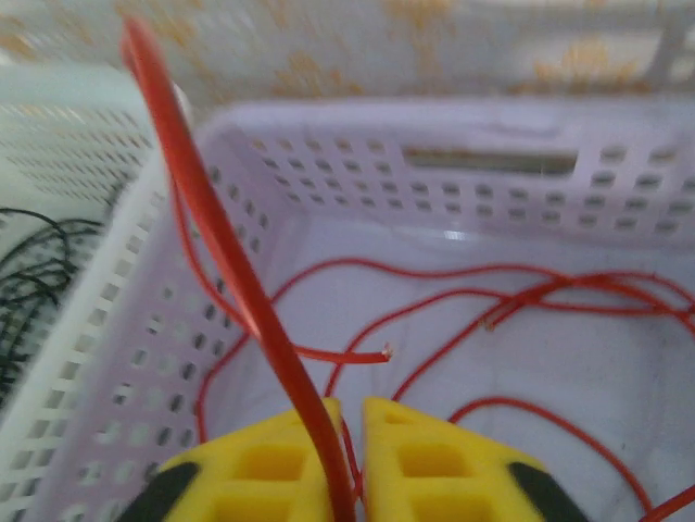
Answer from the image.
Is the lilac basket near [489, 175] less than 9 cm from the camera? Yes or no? No.
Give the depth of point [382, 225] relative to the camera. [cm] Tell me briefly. Looks like 23.4 cm.
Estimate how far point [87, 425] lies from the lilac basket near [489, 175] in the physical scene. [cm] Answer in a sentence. My estimate is 18.0 cm.
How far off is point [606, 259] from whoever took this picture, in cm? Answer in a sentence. It's roughly 19.3 cm from the lens.
